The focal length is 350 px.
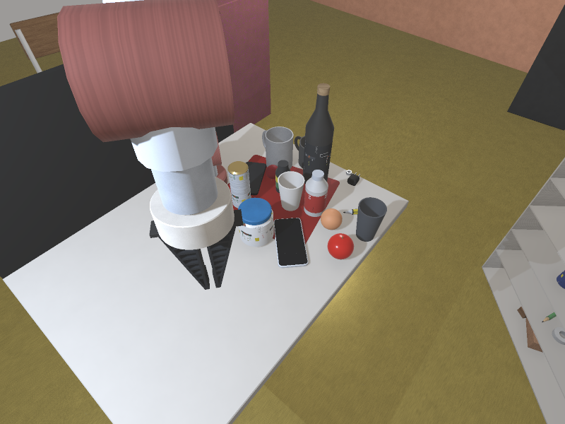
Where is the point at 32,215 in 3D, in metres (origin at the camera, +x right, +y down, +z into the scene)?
(-0.659, 0.008, 0.917)

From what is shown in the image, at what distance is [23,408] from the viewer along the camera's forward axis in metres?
1.39

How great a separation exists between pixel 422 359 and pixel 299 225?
1.02 m

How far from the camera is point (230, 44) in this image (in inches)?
85.10

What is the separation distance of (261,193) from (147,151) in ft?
2.41

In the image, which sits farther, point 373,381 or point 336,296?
point 336,296

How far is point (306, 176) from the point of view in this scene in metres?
1.02

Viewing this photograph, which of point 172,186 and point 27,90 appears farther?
point 27,90

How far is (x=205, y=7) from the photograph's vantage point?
0.24 metres

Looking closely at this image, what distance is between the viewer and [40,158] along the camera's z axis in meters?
0.86

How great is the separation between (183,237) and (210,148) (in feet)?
0.32

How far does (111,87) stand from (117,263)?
72.0cm

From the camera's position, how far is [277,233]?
906mm

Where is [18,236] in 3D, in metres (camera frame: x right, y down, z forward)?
(-0.695, 0.064, 0.915)

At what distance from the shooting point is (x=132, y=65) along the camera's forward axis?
224mm

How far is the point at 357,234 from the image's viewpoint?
2.962ft

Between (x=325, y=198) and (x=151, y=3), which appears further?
(x=325, y=198)
